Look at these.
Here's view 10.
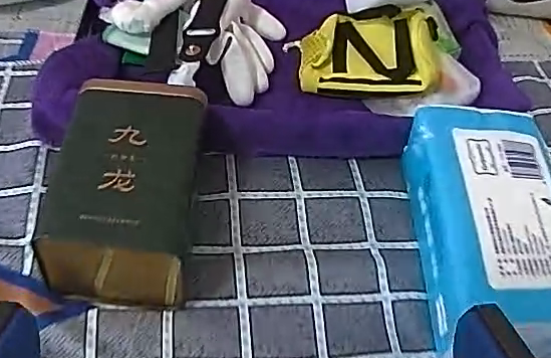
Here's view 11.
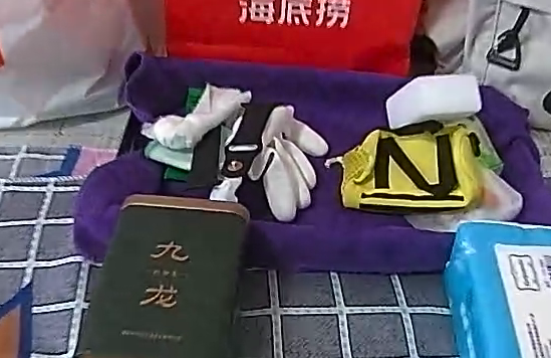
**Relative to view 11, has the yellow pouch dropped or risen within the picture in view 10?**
Risen.

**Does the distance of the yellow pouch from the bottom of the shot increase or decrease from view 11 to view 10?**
Increase.

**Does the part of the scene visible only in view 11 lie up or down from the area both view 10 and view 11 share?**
Up.

